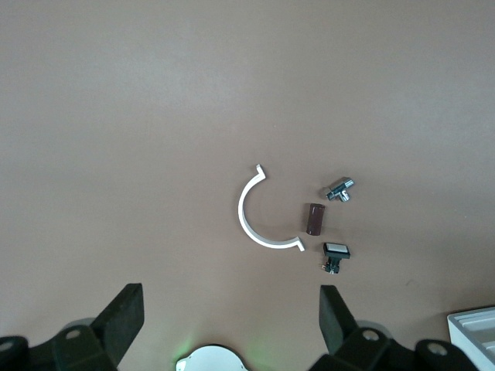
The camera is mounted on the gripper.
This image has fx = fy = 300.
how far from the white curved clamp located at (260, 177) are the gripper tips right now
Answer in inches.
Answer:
About 17.3 inches.
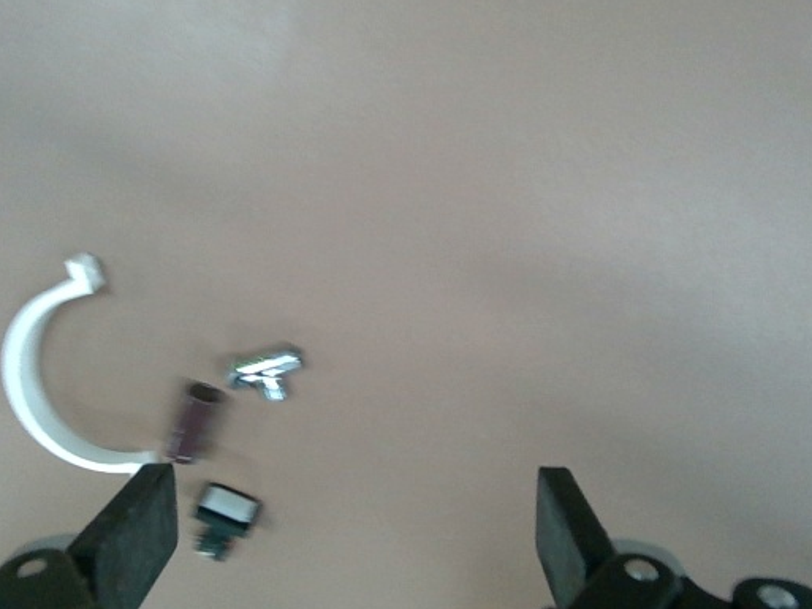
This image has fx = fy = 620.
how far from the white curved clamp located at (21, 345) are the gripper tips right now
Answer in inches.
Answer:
About 17.2 inches.
